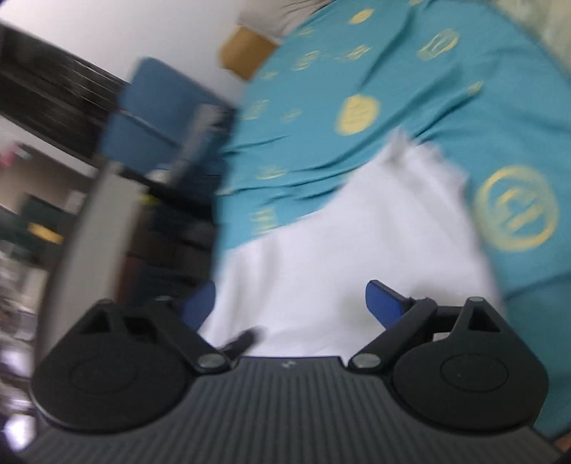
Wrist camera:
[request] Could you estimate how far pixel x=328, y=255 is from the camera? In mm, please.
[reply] Pixel x=328, y=255 sits about 285 mm away.
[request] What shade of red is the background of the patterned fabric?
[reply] It's not red; it's teal blue.
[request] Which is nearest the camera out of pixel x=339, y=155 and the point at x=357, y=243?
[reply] The point at x=357, y=243, I think.
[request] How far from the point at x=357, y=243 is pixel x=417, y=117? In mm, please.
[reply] The distance is about 175 mm.
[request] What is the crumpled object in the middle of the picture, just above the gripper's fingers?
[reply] It is a piece of white cloth.
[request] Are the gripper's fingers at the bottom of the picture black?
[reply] Yes, they're black.
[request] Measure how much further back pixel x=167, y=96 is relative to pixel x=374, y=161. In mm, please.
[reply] Roughly 947 mm farther from the camera.
